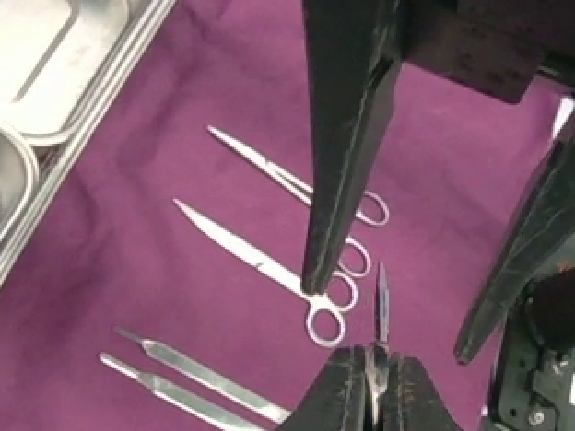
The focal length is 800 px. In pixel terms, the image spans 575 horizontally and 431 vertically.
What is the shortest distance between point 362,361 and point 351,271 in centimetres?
40.4

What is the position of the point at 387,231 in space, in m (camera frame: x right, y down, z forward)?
(0.072, 0.011, 0.561)

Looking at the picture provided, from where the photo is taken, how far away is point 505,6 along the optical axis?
0.184 metres

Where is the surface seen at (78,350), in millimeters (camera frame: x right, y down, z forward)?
(-107, 71, 423)

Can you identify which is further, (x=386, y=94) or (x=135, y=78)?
(x=135, y=78)

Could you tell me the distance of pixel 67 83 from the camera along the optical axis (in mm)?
469

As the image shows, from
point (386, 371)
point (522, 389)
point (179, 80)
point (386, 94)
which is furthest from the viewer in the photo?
point (522, 389)

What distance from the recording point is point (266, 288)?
0.494 m

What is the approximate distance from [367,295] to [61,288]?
0.656ft

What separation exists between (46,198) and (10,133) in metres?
0.042

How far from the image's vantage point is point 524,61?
20.5 centimetres

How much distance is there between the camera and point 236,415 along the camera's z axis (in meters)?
0.456

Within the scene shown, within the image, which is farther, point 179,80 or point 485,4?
point 179,80

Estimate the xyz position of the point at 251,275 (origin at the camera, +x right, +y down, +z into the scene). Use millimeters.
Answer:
(-20, 37, 492)

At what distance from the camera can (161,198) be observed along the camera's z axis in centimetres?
47.9

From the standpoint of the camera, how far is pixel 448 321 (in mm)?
562

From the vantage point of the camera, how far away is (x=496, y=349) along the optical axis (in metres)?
0.575

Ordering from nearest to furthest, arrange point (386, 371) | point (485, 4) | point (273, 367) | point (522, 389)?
point (386, 371) < point (485, 4) < point (273, 367) < point (522, 389)

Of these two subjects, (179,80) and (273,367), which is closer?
(273,367)

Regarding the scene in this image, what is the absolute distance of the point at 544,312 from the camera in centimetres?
58.2

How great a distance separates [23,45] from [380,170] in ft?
0.813

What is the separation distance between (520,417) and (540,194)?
0.409m

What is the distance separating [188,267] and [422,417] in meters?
0.379
